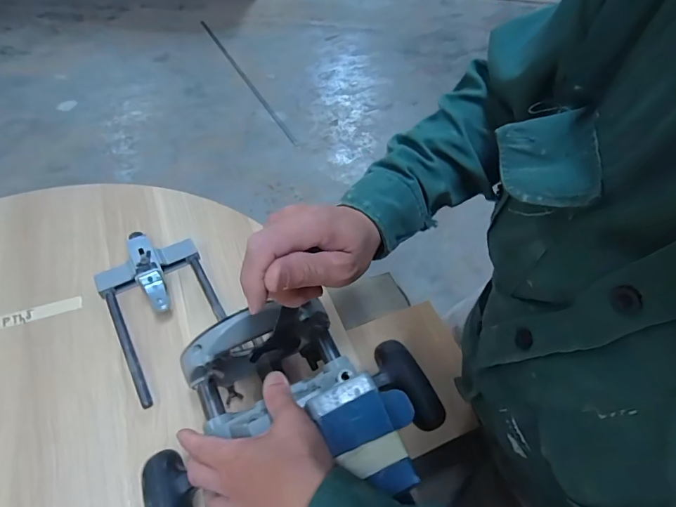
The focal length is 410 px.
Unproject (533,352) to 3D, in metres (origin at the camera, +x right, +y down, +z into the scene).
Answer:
(0.135, 0.069, 0.281)

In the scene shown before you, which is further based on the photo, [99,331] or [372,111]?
[372,111]

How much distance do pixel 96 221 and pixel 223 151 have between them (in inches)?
56.00

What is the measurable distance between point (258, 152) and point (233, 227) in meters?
1.453

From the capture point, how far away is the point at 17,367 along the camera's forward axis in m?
0.502

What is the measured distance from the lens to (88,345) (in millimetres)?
517

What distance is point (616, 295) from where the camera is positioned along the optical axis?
216mm

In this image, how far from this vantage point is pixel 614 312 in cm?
21.7

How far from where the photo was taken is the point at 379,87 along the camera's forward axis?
7.892 ft

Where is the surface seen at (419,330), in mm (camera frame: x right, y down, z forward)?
(113, 107, 568)

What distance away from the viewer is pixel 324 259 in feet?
0.894

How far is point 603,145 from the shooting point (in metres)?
0.235

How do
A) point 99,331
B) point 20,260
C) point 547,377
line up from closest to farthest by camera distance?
point 547,377 < point 99,331 < point 20,260

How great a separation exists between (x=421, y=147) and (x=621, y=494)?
0.267 meters

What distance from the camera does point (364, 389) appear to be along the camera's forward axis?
34.8cm

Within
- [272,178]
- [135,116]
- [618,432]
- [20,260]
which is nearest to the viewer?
[618,432]

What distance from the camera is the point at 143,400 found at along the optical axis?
1.539 ft

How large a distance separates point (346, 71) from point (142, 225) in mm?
2150

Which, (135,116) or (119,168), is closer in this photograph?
(119,168)

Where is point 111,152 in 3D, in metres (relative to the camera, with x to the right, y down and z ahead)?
(-1.110, -0.498, 1.995)

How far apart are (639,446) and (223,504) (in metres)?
0.294

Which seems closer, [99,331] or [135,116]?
[99,331]

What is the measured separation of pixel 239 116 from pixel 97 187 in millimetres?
1617
